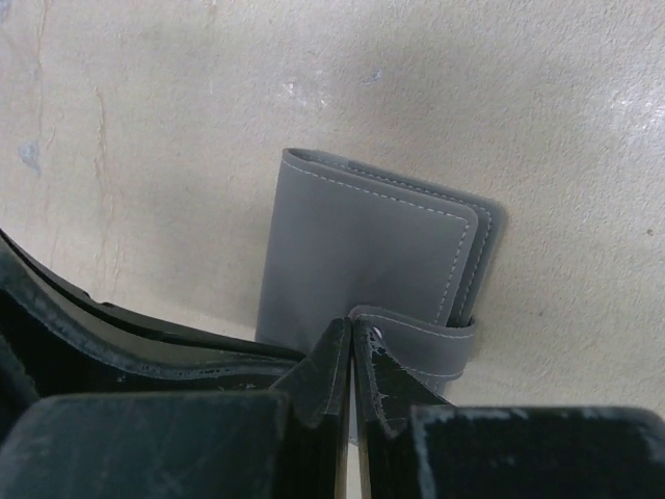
**Would you say point column 285, row 342 lies more than 3.2 inches from where the camera is?
1) Yes
2) No**
1

**Camera-to-point column 48, row 48 range?
1) 17 inches
2) 8 inches**
2

**does point column 499, row 247 sit further than 9 inches away from the lens
1) Yes
2) No**
2

**I want the one farther from the camera, point column 78, row 371 or point column 446, row 360.
1) point column 78, row 371
2) point column 446, row 360**
2

**Distance from camera to point column 38, row 136: does it exceed 4.4 inches?
1) No
2) Yes**
2

**Compute the norm of the vector from point column 446, row 360 to point column 78, row 371.
1) 5 inches
2) 3 inches
3) 2 inches
4) 1 inch**
1

**From this vantage point, how far off is point column 328, row 164?
1) 2 inches
2) 1 inch
3) 3 inches
4) 7 inches**
4

